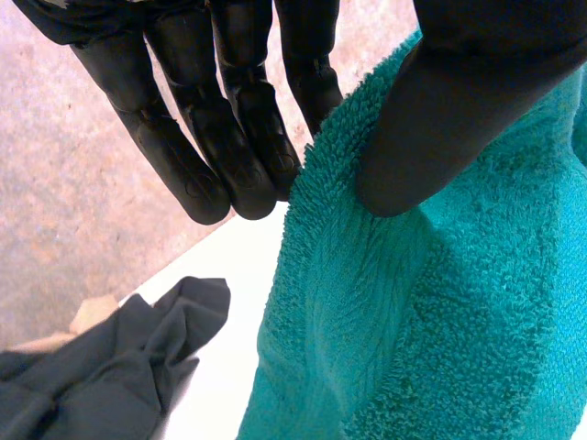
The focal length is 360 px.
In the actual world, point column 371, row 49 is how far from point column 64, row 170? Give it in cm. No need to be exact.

69cm

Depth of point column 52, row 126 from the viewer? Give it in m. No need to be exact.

0.55m

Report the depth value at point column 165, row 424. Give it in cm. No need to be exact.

36cm

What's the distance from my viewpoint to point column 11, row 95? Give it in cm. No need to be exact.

51cm

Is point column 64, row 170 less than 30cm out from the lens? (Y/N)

N

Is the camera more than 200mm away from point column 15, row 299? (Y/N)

Y

